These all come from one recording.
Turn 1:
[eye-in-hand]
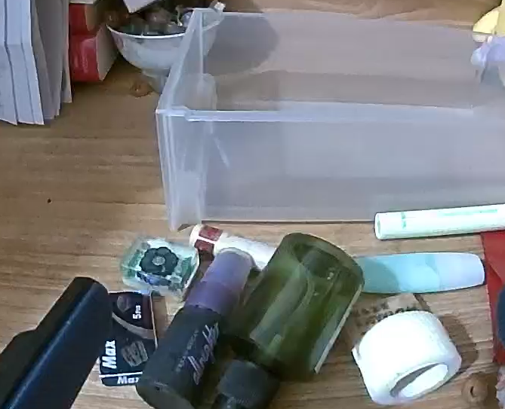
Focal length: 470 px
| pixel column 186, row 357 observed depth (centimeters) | 17.3 |
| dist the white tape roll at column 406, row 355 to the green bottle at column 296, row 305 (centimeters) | 4.7 |
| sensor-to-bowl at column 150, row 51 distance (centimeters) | 36.6 |
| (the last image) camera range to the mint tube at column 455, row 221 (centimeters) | 25.5 |
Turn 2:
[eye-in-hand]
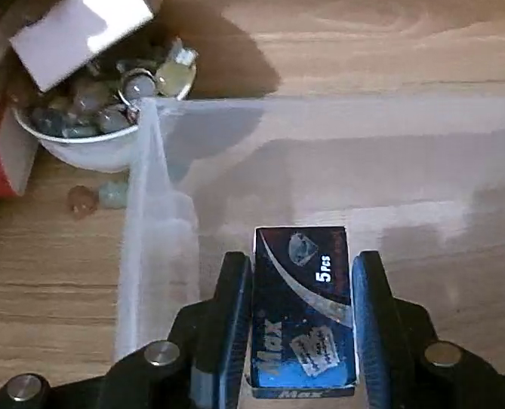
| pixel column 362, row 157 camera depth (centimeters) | 22.6 |
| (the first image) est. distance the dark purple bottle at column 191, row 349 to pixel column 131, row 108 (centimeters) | 24.8 |
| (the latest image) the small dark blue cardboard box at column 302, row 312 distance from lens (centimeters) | 11.3 |
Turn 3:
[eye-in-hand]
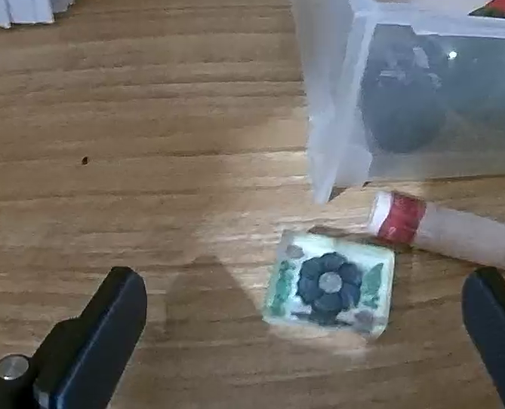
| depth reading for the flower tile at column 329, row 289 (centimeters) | 12.7 |
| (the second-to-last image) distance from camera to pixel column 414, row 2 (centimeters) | 28.8 |
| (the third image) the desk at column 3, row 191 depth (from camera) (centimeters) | 15.9 |
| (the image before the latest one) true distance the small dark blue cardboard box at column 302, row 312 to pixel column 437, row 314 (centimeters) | 12.6 |
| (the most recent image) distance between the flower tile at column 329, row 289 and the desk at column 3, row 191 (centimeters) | 12.3 |
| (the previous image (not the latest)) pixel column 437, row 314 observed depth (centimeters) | 20.9 |
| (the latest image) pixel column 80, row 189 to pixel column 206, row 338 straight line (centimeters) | 7.1 |
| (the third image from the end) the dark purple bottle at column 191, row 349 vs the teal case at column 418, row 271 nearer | dark purple bottle |
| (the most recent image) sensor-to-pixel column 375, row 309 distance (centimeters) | 12.3 |
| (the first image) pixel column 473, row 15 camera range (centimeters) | 44.6 |
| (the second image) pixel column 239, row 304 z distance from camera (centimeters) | 9.7 |
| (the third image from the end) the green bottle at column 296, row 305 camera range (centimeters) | 17.8 |
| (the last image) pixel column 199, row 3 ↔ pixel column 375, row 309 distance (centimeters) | 17.5 |
